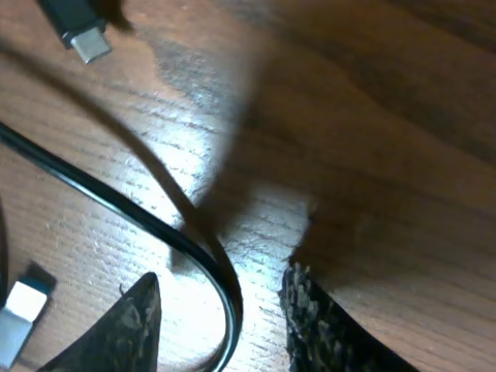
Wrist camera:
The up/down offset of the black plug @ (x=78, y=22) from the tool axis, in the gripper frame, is 73 mm up.
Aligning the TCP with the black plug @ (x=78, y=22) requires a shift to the left.
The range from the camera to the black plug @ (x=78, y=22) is 75 mm.
